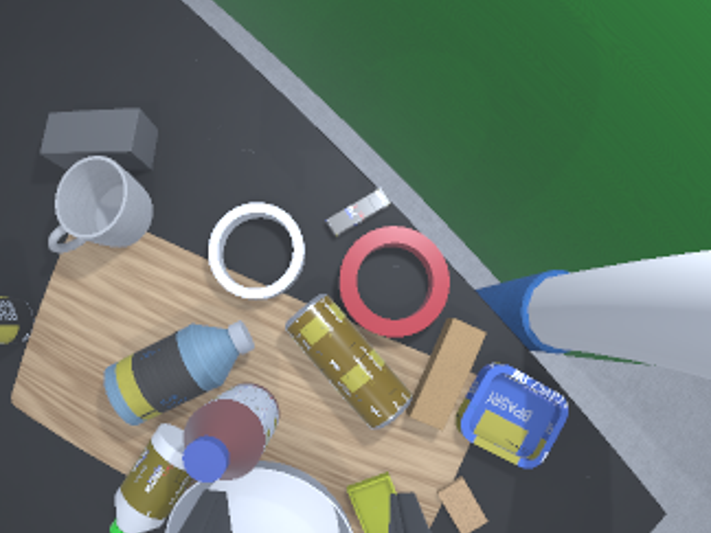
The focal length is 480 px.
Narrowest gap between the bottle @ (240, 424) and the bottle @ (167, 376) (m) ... 0.007 meters
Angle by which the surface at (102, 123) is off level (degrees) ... 0 degrees
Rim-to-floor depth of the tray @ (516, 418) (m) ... 0.015 meters
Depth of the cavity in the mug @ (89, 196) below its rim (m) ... 0.078 meters
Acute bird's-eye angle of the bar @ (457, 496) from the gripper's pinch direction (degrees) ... 61 degrees
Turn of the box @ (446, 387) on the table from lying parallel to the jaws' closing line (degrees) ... 65 degrees
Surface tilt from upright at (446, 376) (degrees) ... 90 degrees
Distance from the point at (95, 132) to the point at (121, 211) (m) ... 0.105 meters
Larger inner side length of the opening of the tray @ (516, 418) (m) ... 0.091 meters
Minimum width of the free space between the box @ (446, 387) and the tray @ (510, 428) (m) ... 0.014 meters
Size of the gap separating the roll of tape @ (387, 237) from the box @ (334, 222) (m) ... 0.016 meters
